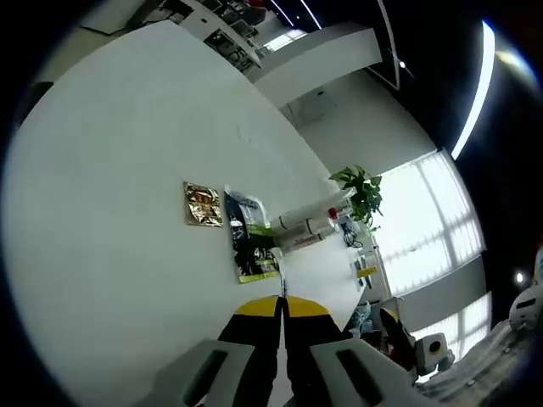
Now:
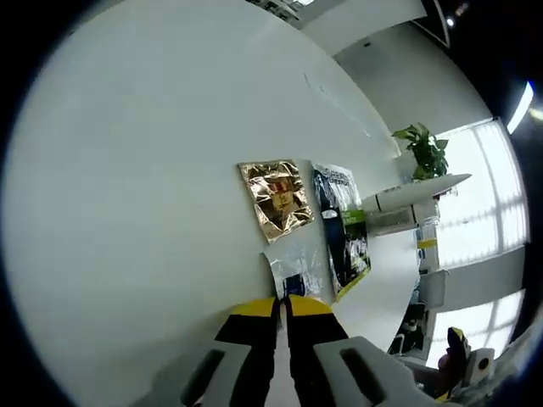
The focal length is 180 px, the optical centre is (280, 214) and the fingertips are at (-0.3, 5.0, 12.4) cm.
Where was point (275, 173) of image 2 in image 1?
[203, 192]
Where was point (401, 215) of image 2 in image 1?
[299, 228]
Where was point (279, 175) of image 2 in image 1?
[205, 194]
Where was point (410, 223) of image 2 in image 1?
[306, 233]
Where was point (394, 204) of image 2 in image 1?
[293, 221]
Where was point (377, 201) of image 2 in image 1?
[280, 220]
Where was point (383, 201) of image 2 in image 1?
[284, 220]
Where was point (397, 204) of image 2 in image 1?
[295, 221]
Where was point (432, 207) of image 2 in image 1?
[324, 219]
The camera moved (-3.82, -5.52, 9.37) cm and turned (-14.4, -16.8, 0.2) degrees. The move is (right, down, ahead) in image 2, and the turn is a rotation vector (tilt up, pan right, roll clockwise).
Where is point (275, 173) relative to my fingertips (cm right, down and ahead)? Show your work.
Same point in image 1: (203, 192)
Lens distortion: small
With the camera's turn undone = (203, 192) rotated by (14.4, 16.8, -0.2) degrees = (257, 147)
Disparity in y = 147 − 173 = -26 px
Pixels from centre = 147 − 214 = -67 px
Depth = (focal length × move down − pixels from centre × move ahead) ÷ disparity = (180 × (-5.52) − (-67) × 9.37) ÷ (-26) = (-993.6 − (-627.79)) ÷ (-26) = -365.81 ÷ (-26) = 14.1 cm
Right of the camera = (x − centre x) × depth ÷ focal length = (275 − 280) × 14.1 ÷ 180 = -0.4 cm
Down from the camera = (y − centre y) × depth ÷ focal length = (173 − 214) × 14.1 ÷ 180 = -3.2 cm
From the fingertips = (right, down, depth) − fingertips = (-0.4, -3.2, 14.1) − (-0.3, 5.0, 12.4) = (-0.1, -8.2, 1.7) cm
Is that point where the fingertips would close? no
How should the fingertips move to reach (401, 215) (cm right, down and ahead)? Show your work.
Same point in image 1: (299, 228)
Lens distortion: too large to triangulate
Depth by eye ≈ 20.2 cm
Right of the camera ≈ 16.4 cm
Down from the camera ≈ 0.2 cm
From the fingertips = (right, down, depth) − fingertips = (16.4, 0.2, 20.2) − (-0.3, 5.0, 12.4) = (16.7, -4.8, 7.8) cm
Is that point where the fingertips would close? no
